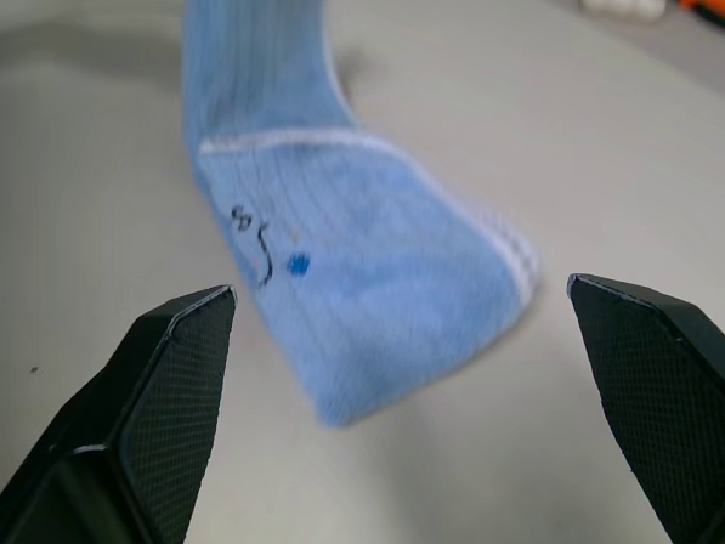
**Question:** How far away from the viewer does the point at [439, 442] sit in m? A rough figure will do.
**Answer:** 0.18 m.

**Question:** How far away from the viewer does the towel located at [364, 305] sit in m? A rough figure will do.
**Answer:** 0.21 m.

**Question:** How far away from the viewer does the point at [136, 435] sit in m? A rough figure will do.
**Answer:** 0.06 m.

